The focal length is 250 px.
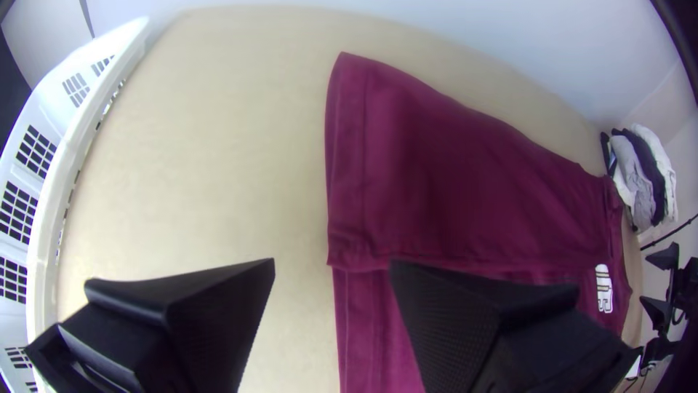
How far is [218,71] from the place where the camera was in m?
0.206

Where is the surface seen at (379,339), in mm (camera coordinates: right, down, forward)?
(31, 87, 140)

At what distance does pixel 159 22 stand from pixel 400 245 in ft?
1.436

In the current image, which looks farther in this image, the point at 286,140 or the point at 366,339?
the point at 286,140

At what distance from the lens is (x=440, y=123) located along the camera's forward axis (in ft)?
0.652

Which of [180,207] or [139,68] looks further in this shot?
[139,68]

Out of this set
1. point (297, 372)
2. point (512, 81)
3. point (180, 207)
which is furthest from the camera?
point (512, 81)

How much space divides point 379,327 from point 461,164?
0.145m

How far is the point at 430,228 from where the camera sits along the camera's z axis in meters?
0.167

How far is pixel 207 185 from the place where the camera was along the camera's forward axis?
16.2cm

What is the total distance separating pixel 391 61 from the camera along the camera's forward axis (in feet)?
0.826

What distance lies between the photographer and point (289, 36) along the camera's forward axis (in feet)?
0.800

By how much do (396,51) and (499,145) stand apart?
0.547 ft

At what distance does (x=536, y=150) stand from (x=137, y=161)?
418 millimetres

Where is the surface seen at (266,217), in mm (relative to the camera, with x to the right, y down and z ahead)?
(-42, 11, 160)

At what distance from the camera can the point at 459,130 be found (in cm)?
20.1

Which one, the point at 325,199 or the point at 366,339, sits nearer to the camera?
the point at 366,339

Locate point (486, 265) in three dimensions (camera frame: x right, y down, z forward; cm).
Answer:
(12.2, 5.0, 16.6)

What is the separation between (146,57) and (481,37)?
60.3 cm

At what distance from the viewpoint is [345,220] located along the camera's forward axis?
163 millimetres

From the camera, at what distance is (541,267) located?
0.165 metres

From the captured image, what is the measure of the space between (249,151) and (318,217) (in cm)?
7.2

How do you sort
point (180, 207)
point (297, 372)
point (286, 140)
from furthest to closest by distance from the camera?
point (286, 140)
point (180, 207)
point (297, 372)
